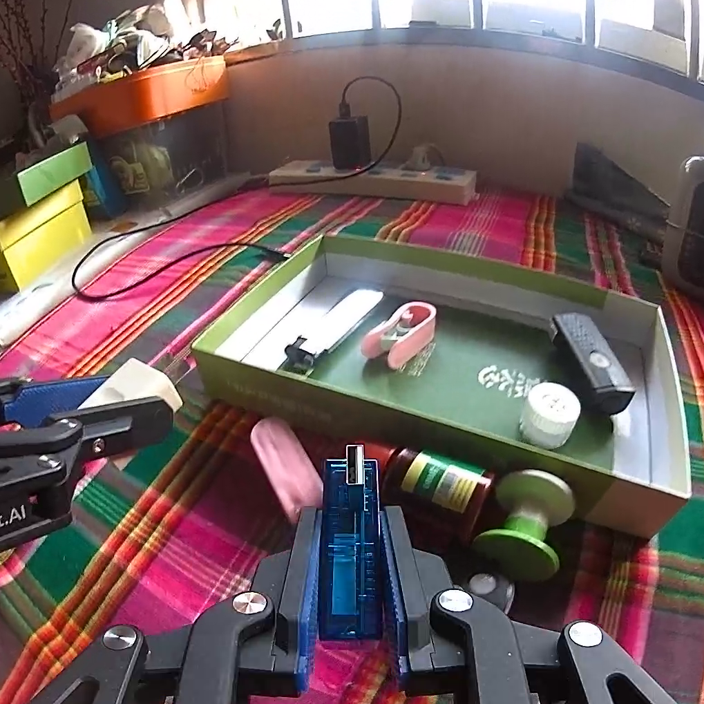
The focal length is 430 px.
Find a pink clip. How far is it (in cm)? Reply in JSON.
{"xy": [407, 331], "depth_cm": 23.4}
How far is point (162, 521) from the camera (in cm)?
17.9
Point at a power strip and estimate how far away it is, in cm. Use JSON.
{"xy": [438, 184], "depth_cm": 41.2}
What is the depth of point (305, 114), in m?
0.508
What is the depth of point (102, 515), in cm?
18.3
